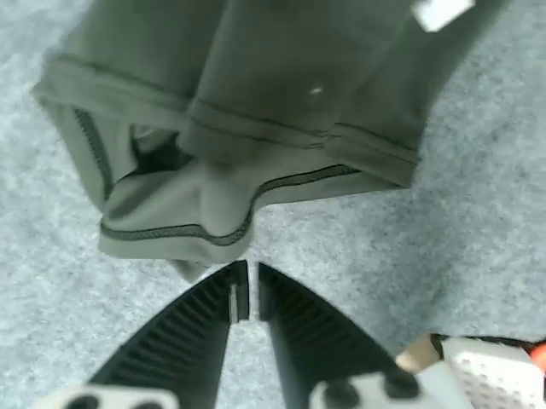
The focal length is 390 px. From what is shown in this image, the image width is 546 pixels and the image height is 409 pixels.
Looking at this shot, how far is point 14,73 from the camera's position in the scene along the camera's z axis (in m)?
0.168

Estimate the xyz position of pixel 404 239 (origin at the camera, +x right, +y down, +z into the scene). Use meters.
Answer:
(0.069, 0.019, 0.193)

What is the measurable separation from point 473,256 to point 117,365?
18.3 cm

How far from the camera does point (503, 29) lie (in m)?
0.156

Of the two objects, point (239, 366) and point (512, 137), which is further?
point (239, 366)

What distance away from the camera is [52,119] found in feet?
0.576

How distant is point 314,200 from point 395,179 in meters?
0.038

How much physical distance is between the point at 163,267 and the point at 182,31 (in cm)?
11.9

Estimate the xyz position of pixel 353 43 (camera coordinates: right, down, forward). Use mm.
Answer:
(35, -62, 155)

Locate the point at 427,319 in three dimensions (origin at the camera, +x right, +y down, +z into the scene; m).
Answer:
(0.089, 0.066, 0.213)

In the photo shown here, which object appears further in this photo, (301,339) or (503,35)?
(503,35)

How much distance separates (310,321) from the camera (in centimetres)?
10.1

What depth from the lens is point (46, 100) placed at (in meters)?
0.172

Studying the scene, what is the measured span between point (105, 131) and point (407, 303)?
174mm

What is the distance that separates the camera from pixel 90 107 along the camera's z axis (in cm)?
16.9

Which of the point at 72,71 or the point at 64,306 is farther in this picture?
the point at 64,306

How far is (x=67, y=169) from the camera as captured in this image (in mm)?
187

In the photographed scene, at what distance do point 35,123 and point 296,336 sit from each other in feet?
0.507

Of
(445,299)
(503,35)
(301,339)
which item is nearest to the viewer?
(301,339)

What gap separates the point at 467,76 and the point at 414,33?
0.103 ft

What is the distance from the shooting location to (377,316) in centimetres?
21.2

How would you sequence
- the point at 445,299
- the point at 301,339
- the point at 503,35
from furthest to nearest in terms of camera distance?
the point at 445,299 > the point at 503,35 > the point at 301,339

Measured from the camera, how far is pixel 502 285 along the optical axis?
0.210 m
